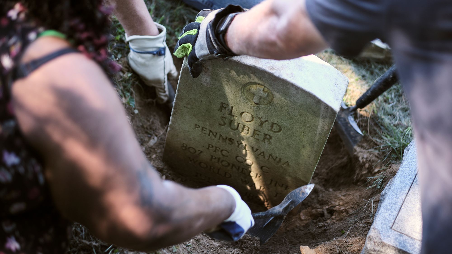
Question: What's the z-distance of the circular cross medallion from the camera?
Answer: 0.766 m.

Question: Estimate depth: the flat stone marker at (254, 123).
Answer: 0.806 m.

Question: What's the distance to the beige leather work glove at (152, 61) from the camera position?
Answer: 0.904 m.

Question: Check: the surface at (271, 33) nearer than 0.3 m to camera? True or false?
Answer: False.

